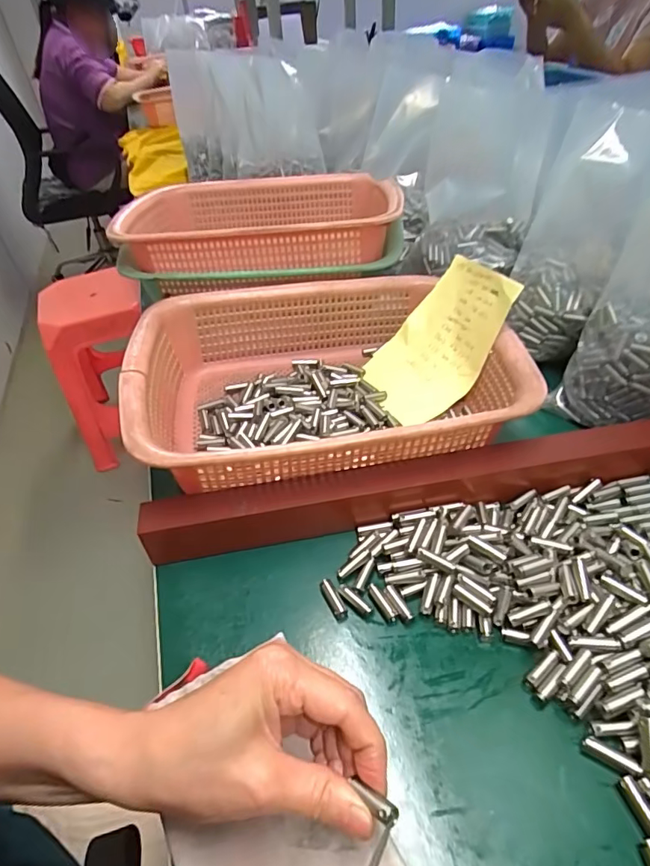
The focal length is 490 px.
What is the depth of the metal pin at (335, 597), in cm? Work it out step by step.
Edges: (322, 579), (344, 619)
True size ~ 2.8 cm
Size in the image = sqrt((344 - 322)**2 + (619 - 579)**2) = 46 px
Depth = focal length * true size / size in the image = 490 * 2.8 / 46 = 29.8 cm
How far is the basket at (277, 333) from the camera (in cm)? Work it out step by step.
Edges: (117, 411), (529, 352)
True size ~ 34.5 cm
Size in the image = sqrt((529 - 117)**2 + (411 - 352)**2) = 416 px
Depth = focal length * true size / size in the image = 490 * 34.5 / 416 = 40.6 cm
